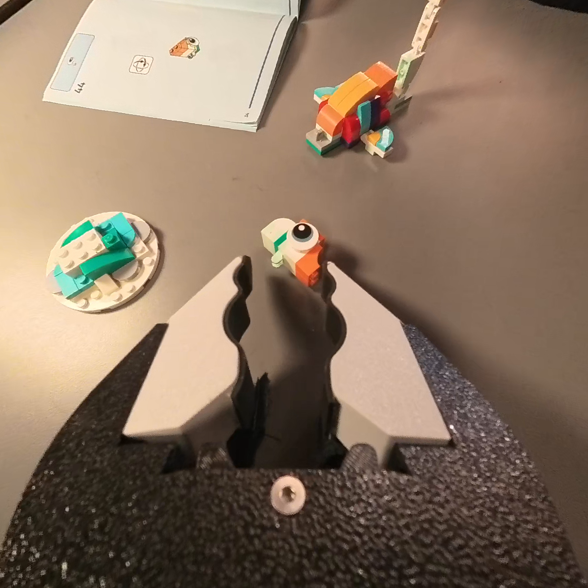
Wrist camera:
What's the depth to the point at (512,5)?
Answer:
9.6 inches.
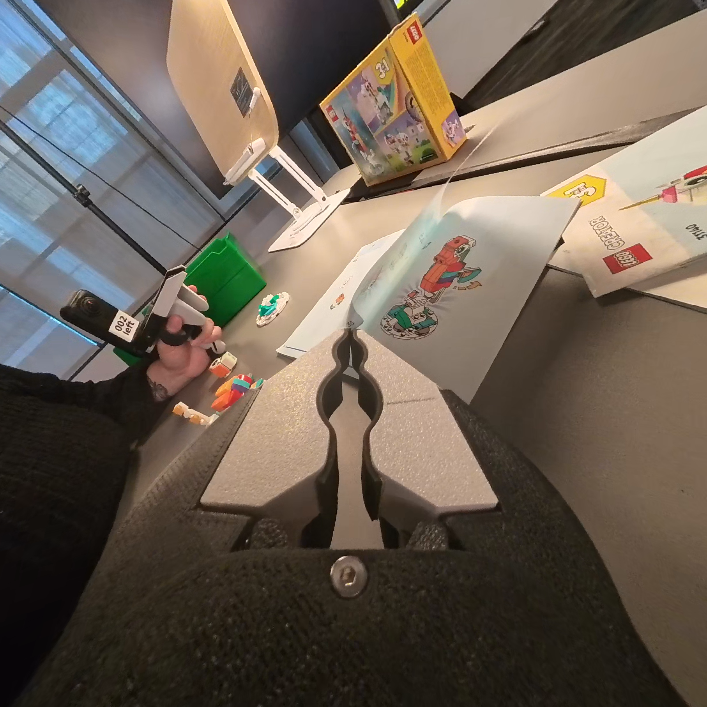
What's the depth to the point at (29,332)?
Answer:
97.6 inches.
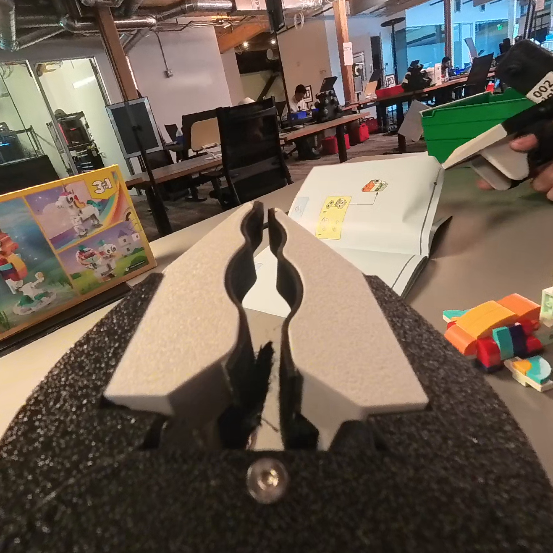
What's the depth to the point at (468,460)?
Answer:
2.4 inches.
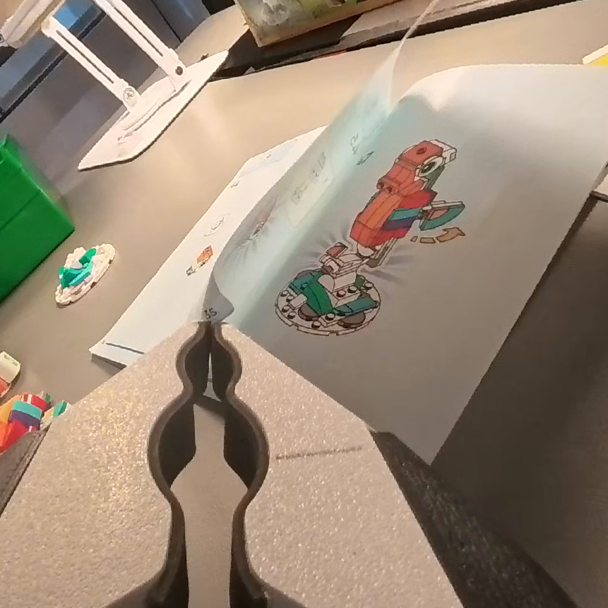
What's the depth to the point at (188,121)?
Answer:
23.0 inches.
